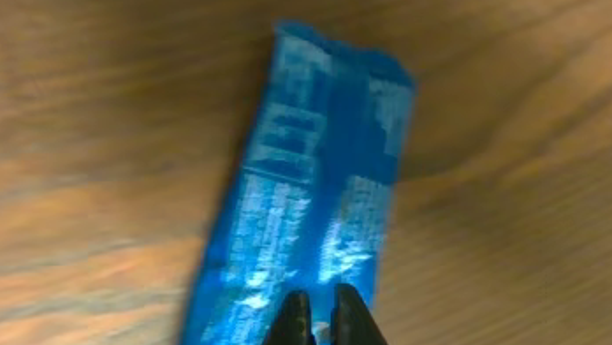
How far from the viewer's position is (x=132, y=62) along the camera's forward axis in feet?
0.678

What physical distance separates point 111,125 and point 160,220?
1.50 inches

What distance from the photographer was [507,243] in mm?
237

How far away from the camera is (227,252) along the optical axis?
0.203m

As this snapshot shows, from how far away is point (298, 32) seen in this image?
21.7 cm

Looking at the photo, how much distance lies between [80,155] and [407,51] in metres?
0.133

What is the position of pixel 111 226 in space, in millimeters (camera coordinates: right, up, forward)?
(-68, -18, 200)

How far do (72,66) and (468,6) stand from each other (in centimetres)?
16.3

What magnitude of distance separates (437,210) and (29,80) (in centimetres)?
16.0

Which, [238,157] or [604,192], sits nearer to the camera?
[238,157]

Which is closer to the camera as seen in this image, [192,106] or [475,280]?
[192,106]

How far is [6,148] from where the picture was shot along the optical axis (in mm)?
194

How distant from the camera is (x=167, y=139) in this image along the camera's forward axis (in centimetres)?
20.8

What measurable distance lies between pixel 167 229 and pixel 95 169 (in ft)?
0.108

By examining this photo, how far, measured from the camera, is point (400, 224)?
226 mm

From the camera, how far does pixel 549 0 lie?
0.254 metres

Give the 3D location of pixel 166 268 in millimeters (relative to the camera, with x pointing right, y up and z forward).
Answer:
(-49, -33, 204)

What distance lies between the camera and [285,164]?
198mm

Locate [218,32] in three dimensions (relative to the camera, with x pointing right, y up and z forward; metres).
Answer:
(-0.033, 0.054, 0.216)

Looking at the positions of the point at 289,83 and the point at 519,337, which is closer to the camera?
the point at 289,83

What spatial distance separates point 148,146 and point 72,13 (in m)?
0.056
